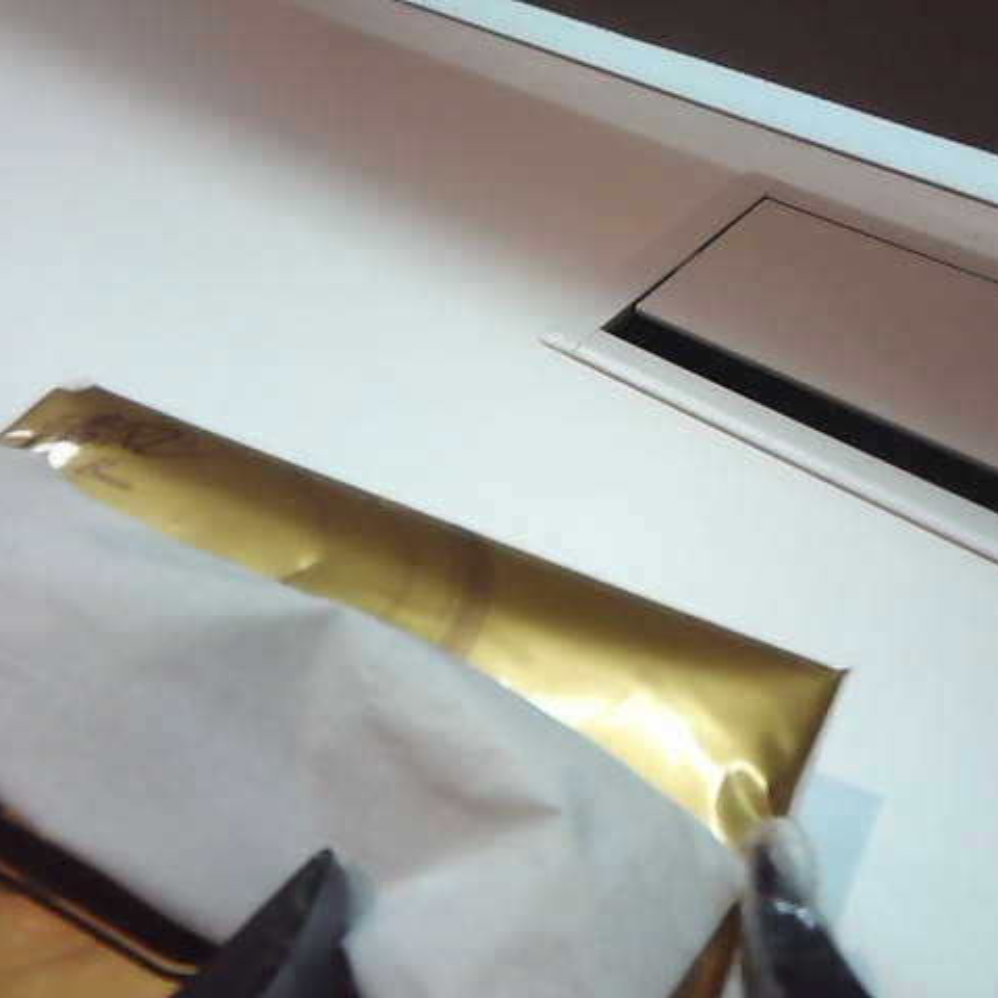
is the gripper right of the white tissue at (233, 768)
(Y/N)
Y.
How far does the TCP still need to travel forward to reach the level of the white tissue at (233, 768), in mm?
Around 25 mm to go.
